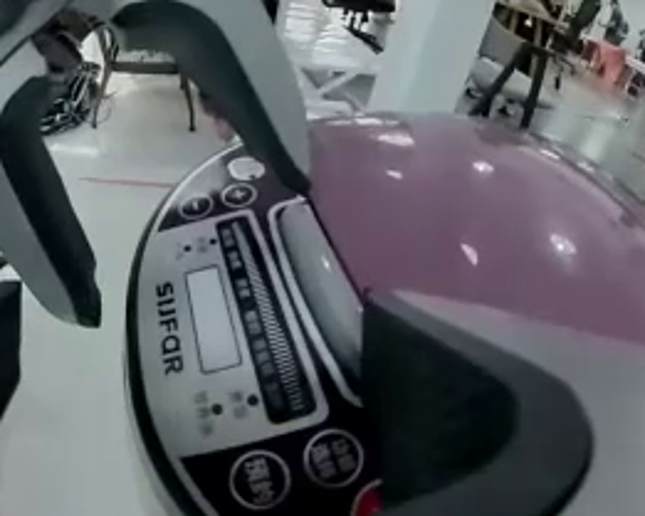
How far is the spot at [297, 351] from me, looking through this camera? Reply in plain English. Roughly 126 mm from the viewpoint.
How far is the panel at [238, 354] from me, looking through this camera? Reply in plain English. Roughly 124 mm from the viewpoint.
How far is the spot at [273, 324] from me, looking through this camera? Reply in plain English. Roughly 131 mm from the viewpoint.
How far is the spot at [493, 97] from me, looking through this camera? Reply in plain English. Roughly 1348 mm from the viewpoint.
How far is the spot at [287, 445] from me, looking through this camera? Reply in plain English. Roughly 111 mm from the viewpoint.
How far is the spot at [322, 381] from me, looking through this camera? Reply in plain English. Roughly 122 mm from the viewpoint.
